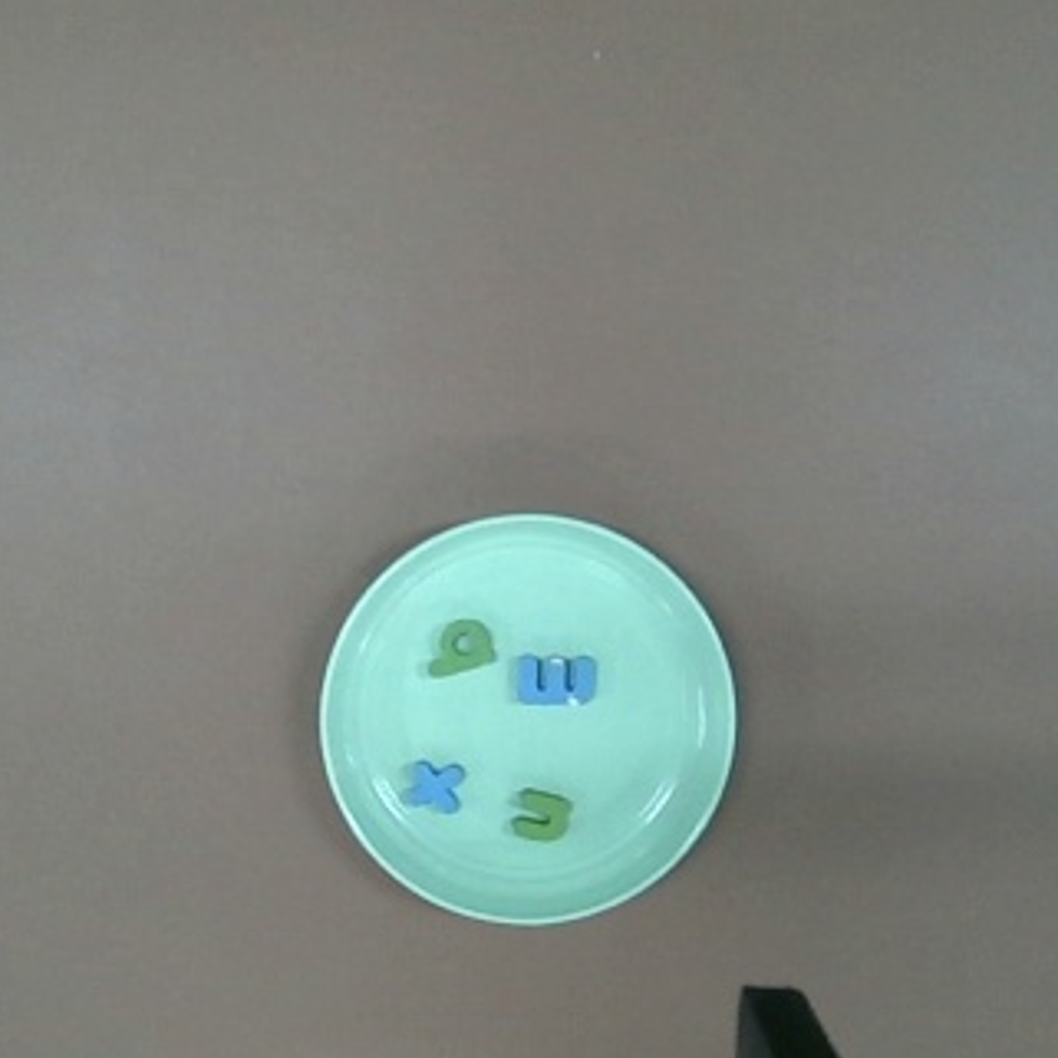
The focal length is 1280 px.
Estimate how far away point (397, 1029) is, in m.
0.653
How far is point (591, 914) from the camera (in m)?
0.619
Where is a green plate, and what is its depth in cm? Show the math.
Pixel: (532, 677)
Opposite edges: (321, 718), (733, 718)
Span in pixels = 733 − 321 = 412 px
Actual span ≈ 19.8 cm
Distance from the camera = focal length × actual span ÷ span in pixels = 1280 × 19.8 ÷ 412 = 61.5 cm
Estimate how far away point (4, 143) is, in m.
0.622
